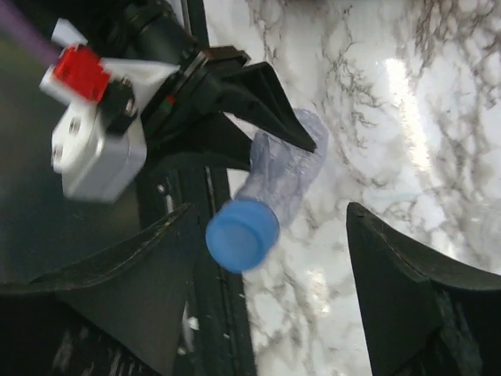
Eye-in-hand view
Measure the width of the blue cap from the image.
Maybe 1.4 inches.
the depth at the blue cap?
The depth is 6.4 inches.
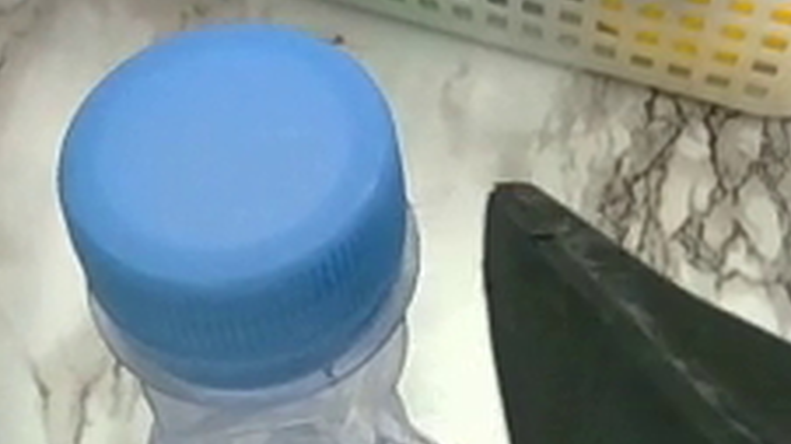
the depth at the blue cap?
The depth is 5.0 inches.
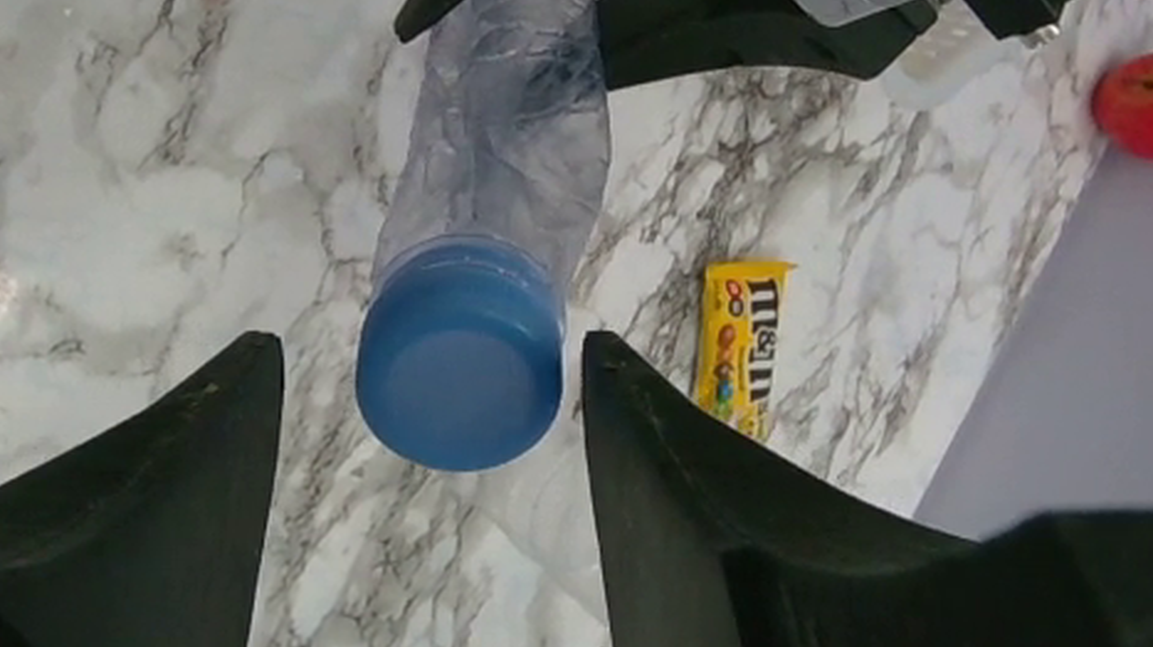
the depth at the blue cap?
The depth is 5.7 inches.
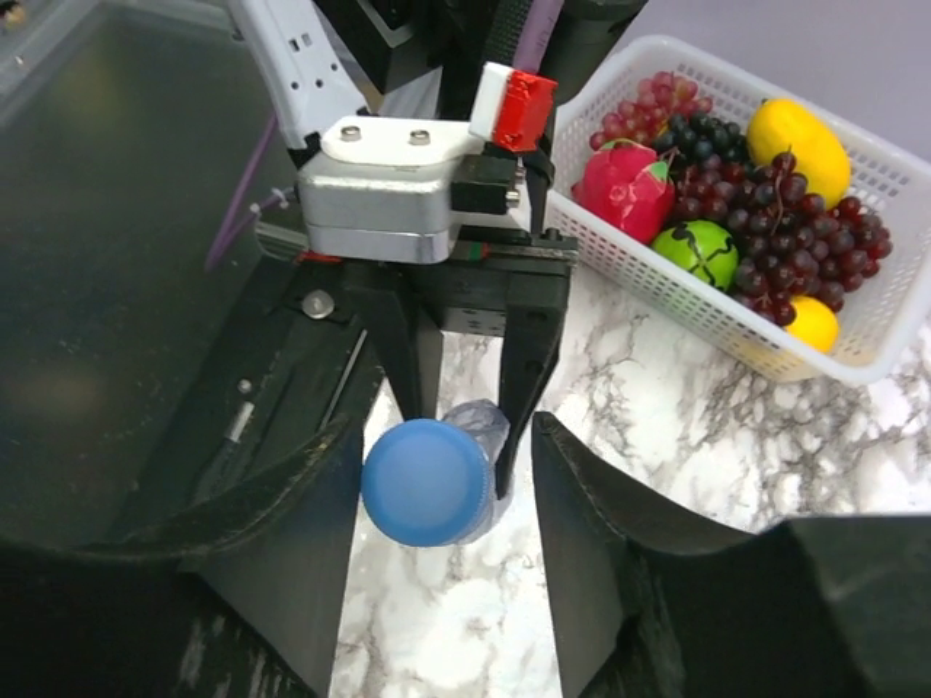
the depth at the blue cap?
The depth is 5.5 inches.
